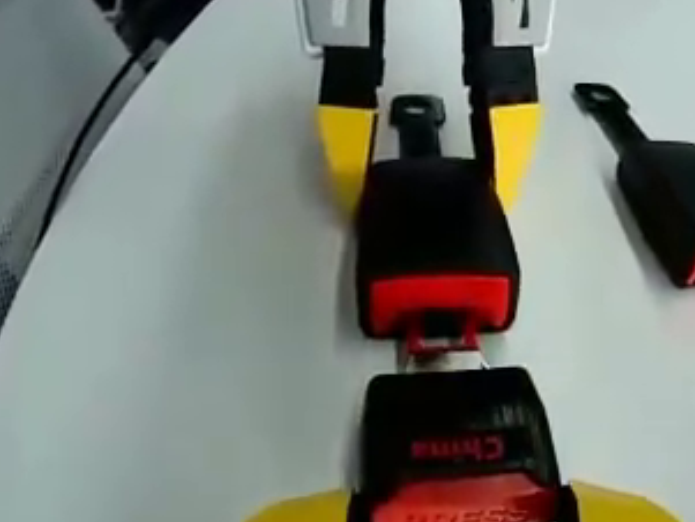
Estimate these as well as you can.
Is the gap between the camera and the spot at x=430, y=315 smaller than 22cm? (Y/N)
Y
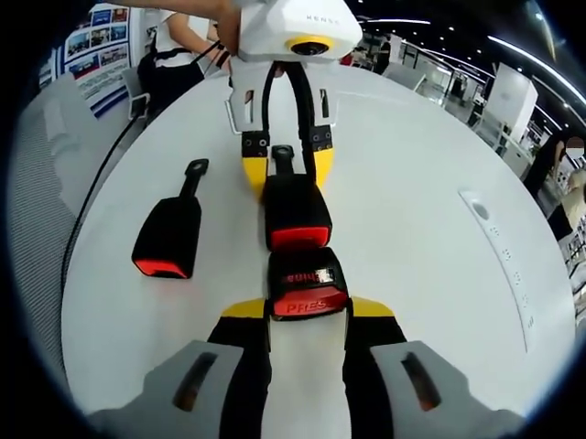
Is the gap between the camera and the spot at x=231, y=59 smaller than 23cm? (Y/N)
Y
